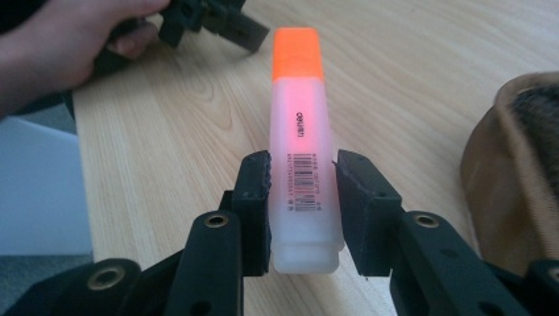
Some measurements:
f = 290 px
Query: When adding a border on one side to centre the brown pouch, which side gets the border, right or left?
Result: Right
Query: With the gripper at the image centre, which of its sides is less likely to bump the brown pouch, left or right?
Result: Left
